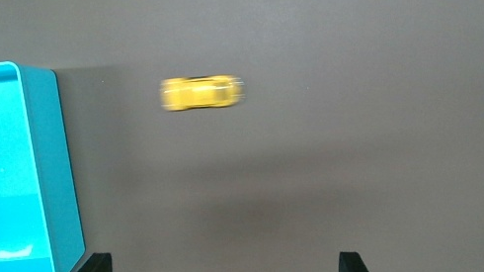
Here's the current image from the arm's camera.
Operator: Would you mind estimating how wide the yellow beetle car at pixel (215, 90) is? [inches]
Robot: It measures about 1.8 in.
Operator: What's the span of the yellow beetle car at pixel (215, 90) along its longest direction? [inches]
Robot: I'd put the yellow beetle car at pixel (215, 90) at 5.0 in.
